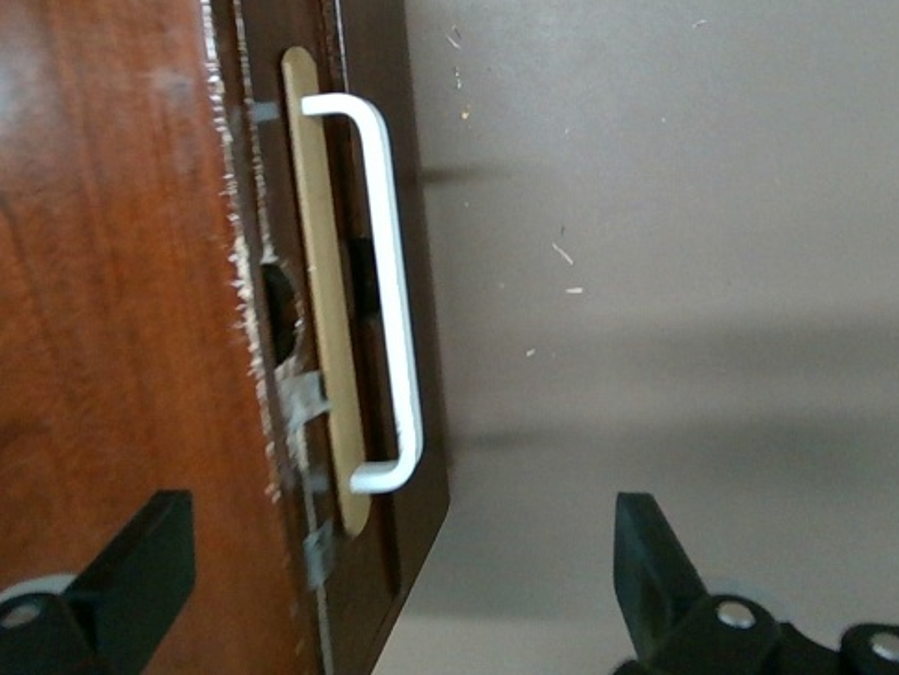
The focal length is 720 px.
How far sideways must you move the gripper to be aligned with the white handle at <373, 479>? 2.2 centimeters to the left
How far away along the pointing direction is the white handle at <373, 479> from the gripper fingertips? Roughly 12.8 centimeters
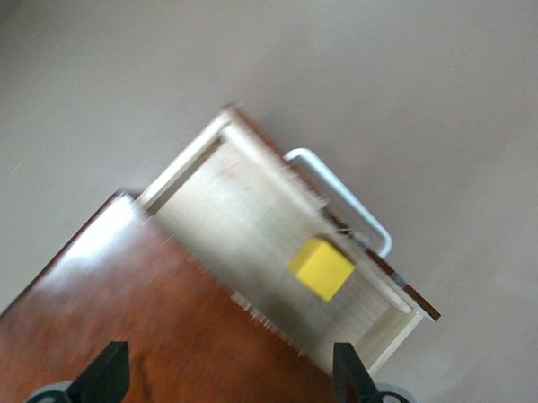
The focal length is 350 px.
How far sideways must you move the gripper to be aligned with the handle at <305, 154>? 7.0 centimeters to the right
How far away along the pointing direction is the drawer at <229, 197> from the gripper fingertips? Roughly 25.3 centimeters
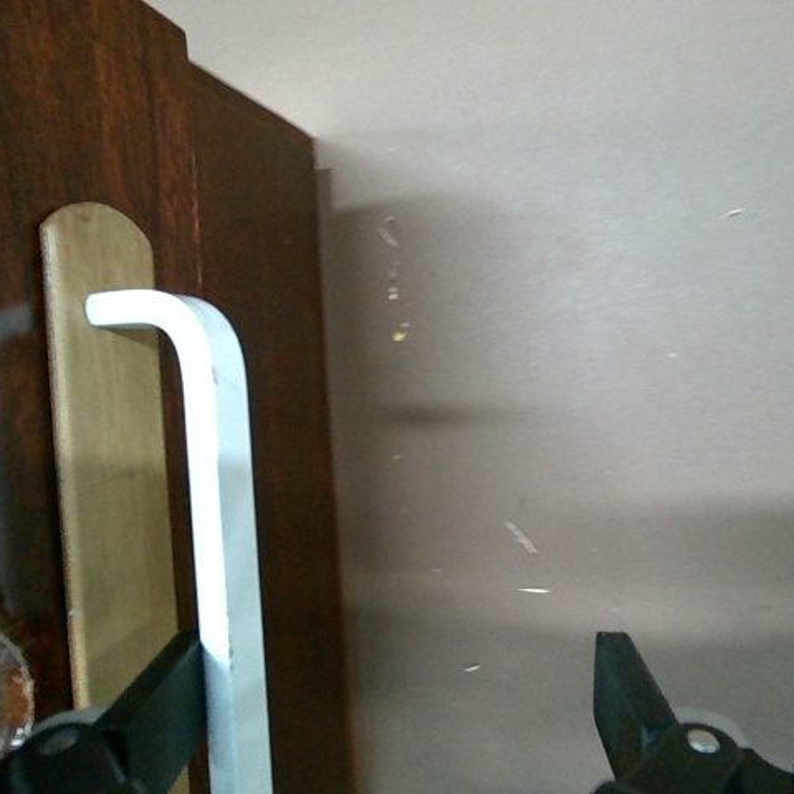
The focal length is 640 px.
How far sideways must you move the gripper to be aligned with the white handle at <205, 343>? 4.1 centimeters to the left
